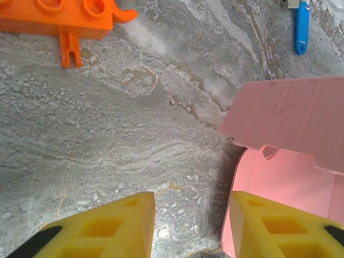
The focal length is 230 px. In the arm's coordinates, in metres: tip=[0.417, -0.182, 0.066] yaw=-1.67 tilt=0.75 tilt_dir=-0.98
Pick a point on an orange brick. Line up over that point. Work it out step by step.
Orange brick: at (55, 6)
Going straight down, the gripper lands at: (142, 179)
Gap right in the picture: about -0.047 m
Gap up in the picture: about 0.079 m
Picture right, in the arm's axes = (cos(yaw), sin(yaw)) = (cos(-1.67), sin(-1.67)) = (-0.099, -0.995)
Picture up, in the arm's axes = (-sin(yaw), cos(yaw)) = (0.995, -0.099)
Move = gap right * picture right + gap up * picture up = -0.047 * (-0.099, -0.995) + 0.079 * (0.995, -0.099) = (0.083, 0.039) m
Goal = tip + move = (0.417, -0.182) + (0.083, 0.039) = (0.500, -0.143) m
Length of the move = sqrt(0.083^2 + 0.039^2) = 0.092 m
Lined up before moving (within 0.02 m)? 0.092 >= 0.02, so no
